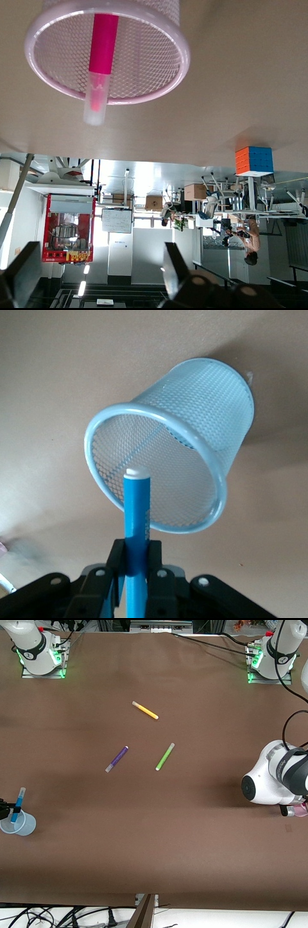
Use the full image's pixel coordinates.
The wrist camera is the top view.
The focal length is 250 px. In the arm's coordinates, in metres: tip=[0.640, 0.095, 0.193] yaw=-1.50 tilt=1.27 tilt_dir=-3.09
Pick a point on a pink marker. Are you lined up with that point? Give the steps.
Pink marker: pixel (98, 60)
Spot straight below the gripper: (118, 3)
Gap right in the picture: about -0.006 m
Gap up in the picture: about 0.041 m (measured parallel to the ground, though from here the point appears below the landing spot)
Picture right, in the arm's axes = (cos(yaw), sin(yaw)) = (cos(-1.50), sin(-1.50)) = (0.071, -0.997)
Picture up, in the arm's axes = (-sin(yaw), cos(yaw)) = (0.997, 0.071)
Move = gap right * picture right + gap up * picture up = -0.006 * (0.071, -0.997) + 0.041 * (0.997, 0.071) = (0.040, 0.009) m
Target = tip + move = (0.640, 0.095) + (0.040, 0.009) = (0.680, 0.104) m
Distance to move = sqrt(0.040^2 + 0.009^2) = 0.041 m
Lined up (within 0.02 m)? 0.041 >= 0.02, so no
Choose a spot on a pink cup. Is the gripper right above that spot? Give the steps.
Pink cup: pixel (50, 70)
Spot straight below the gripper: (118, 3)
Gap right in the picture: about -0.035 m
Gap up in the picture: about 0.041 m (measured parallel to the ground, though from here the point appears below the landing spot)
Picture right, in the arm's axes = (cos(yaw), sin(yaw)) = (cos(-1.50), sin(-1.50)) = (0.071, -0.997)
Picture up, in the arm's axes = (-sin(yaw), cos(yaw)) = (0.997, 0.071)
Move = gap right * picture right + gap up * picture up = -0.035 * (0.071, -0.997) + 0.041 * (0.997, 0.071) = (0.038, 0.038) m
Target = tip + move = (0.640, 0.095) + (0.038, 0.038) = (0.678, 0.133) m
Distance to move = sqrt(0.038^2 + 0.038^2) = 0.054 m
Lined up (within 0.02 m)? 0.054 >= 0.02, so no
